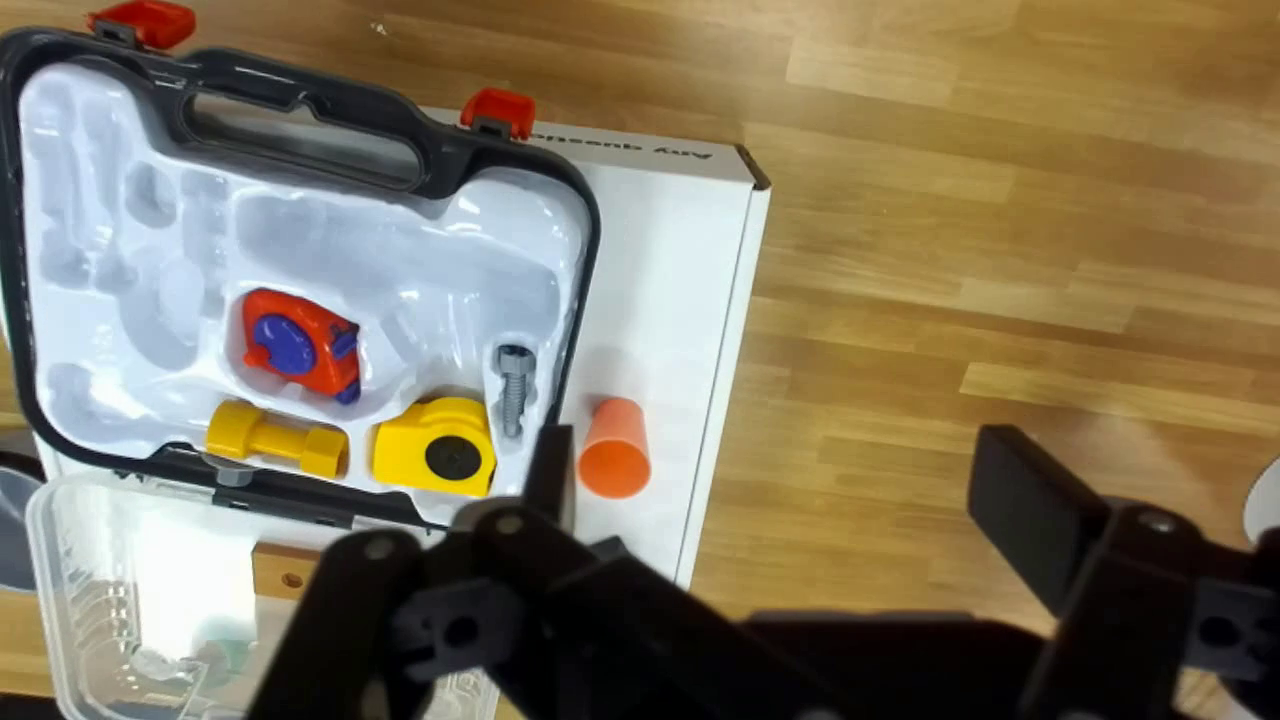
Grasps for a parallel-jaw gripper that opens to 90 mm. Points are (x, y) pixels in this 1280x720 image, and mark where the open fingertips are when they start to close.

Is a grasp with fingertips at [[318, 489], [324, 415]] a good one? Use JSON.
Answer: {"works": true}

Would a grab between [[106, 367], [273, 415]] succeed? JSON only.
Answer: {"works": false, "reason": "slips"}

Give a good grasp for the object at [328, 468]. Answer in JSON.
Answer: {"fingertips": [[194, 420], [363, 467]]}

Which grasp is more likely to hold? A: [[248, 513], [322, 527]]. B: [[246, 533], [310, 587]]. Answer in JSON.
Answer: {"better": "B", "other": "misses"}

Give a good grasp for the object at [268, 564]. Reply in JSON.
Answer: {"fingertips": [[241, 558], [321, 569]]}

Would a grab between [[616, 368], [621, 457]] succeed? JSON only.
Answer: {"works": true}

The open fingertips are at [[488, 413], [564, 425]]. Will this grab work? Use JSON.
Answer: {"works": false, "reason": "misses"}

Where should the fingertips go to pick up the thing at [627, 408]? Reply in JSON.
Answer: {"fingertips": [[564, 405], [672, 422]]}

